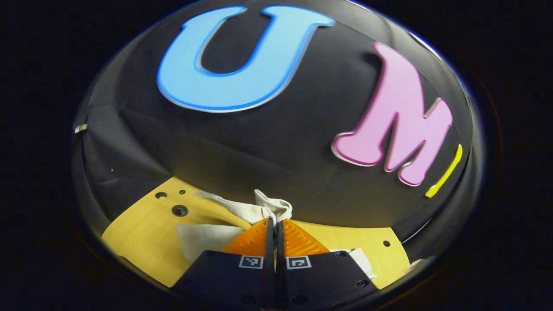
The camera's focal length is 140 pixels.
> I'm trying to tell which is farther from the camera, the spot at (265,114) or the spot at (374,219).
spot at (374,219)
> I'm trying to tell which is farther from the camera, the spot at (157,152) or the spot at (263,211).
spot at (157,152)
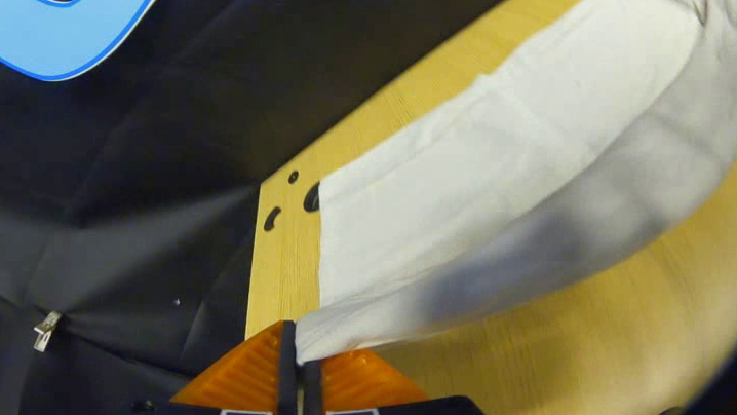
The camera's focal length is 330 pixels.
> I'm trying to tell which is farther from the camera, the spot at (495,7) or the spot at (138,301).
spot at (138,301)
